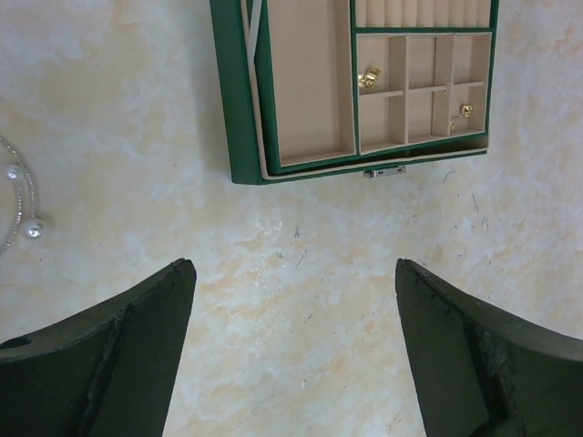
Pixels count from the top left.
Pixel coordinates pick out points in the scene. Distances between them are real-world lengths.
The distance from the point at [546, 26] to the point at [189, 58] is 17.2 inches.
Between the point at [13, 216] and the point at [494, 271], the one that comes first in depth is the point at [13, 216].
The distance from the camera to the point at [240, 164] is 11.7 inches.
